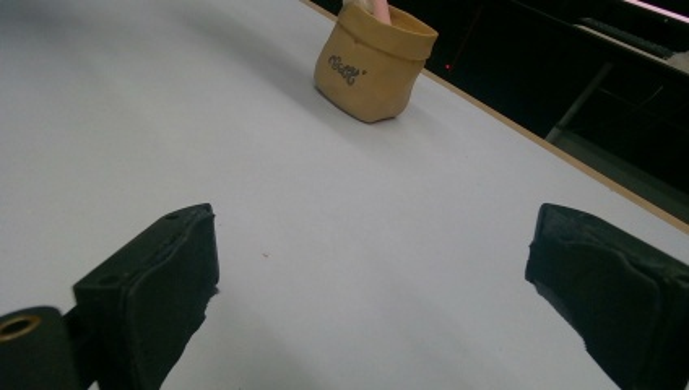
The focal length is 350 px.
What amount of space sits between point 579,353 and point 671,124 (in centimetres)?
160.6

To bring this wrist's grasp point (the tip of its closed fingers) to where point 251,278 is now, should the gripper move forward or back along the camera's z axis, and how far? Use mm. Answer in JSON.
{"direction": "forward", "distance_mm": 35}

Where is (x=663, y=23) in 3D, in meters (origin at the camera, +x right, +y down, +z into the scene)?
(1.065, -0.570, 1.173)

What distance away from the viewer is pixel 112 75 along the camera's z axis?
0.23 m

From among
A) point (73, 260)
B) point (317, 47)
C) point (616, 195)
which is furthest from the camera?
point (317, 47)

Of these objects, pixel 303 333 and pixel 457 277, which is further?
pixel 457 277

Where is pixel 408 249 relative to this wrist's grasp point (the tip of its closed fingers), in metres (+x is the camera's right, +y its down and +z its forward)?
(0.026, 0.023, 0.079)

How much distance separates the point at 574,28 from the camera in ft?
3.02

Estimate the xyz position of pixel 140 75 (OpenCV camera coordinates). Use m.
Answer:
(-0.140, -0.082, 0.243)

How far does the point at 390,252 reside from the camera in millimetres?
185

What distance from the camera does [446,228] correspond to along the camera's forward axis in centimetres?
21.6

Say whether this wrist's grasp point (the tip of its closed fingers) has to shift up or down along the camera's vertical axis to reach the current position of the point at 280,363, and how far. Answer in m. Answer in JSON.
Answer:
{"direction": "down", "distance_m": 0.053}

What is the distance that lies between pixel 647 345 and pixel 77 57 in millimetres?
311

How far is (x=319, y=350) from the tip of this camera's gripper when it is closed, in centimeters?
5.9

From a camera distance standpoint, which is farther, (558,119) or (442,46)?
(442,46)

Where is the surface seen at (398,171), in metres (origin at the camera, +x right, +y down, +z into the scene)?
(0.039, -0.017, 0.251)

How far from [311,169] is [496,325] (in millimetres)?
133

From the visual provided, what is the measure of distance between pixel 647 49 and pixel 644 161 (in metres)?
0.50

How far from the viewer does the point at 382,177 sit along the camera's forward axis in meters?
0.24

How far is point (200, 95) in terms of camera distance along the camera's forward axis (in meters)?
0.25

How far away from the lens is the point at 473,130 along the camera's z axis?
0.36 metres

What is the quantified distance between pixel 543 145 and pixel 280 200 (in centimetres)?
40.2

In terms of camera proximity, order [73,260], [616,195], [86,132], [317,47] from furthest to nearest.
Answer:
[317,47] > [616,195] > [86,132] > [73,260]

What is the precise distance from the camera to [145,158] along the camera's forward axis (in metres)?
0.18

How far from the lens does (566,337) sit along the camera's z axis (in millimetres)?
176

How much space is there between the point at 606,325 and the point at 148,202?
6.70 inches

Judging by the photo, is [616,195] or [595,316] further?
[616,195]
